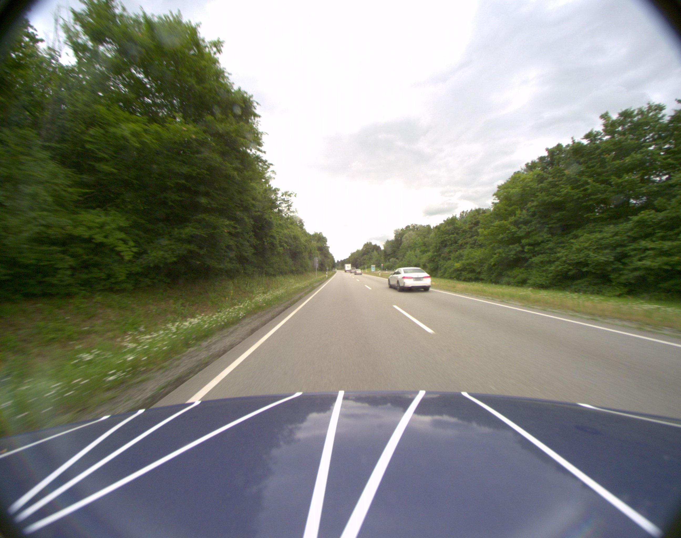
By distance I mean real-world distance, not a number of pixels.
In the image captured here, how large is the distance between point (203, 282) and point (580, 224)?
2842cm

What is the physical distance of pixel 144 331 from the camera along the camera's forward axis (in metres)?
6.93

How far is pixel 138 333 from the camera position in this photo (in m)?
6.78

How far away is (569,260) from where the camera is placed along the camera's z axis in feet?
53.2

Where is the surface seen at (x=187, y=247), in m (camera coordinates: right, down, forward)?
(-5.82, -0.90, 9.02)

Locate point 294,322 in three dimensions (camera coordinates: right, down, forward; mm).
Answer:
(-1507, 1621, 7659)

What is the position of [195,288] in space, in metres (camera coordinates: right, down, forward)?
(-7.19, 0.83, 11.77)

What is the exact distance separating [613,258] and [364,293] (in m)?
15.0

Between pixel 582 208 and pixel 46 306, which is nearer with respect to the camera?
pixel 46 306

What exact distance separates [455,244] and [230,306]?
3964cm

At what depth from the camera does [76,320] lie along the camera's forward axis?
19.9 ft

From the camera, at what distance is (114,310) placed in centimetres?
699

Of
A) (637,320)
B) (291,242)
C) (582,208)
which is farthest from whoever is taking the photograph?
(291,242)

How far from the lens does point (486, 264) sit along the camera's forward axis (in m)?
26.8

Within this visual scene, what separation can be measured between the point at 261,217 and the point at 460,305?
47.0ft

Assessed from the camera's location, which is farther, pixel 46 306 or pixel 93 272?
pixel 93 272

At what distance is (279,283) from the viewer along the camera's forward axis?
2284 cm

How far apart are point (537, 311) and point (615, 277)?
34.2 ft

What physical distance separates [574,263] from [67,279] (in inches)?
958

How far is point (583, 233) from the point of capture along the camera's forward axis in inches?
671

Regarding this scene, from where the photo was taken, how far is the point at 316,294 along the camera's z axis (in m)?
15.6

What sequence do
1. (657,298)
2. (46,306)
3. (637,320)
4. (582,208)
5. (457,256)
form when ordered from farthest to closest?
(457,256), (582,208), (657,298), (637,320), (46,306)

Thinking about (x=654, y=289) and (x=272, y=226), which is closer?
(x=654, y=289)
